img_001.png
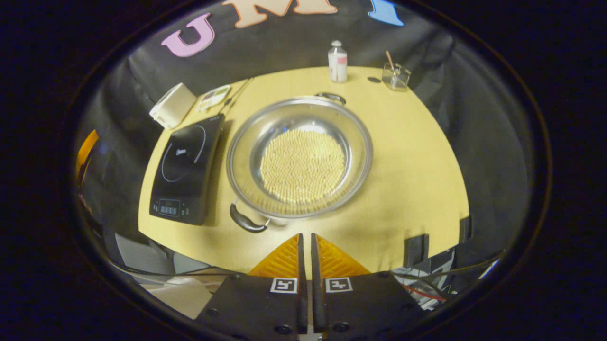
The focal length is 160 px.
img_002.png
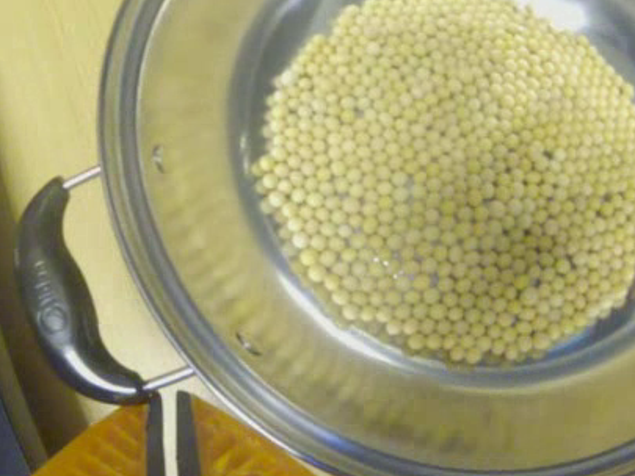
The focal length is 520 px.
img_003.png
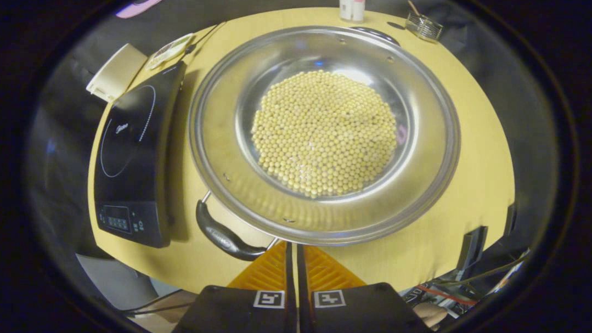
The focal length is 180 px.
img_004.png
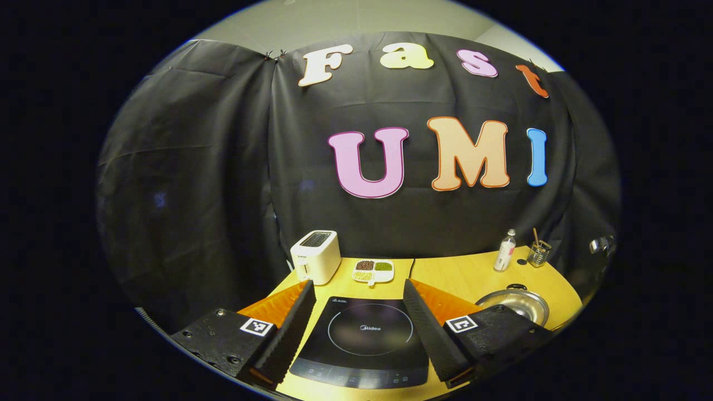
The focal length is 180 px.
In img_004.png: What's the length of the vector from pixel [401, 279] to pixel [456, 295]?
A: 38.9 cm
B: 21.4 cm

B

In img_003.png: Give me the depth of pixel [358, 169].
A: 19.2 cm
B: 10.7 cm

A

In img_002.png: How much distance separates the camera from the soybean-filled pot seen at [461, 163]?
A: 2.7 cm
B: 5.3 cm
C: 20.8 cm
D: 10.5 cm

C

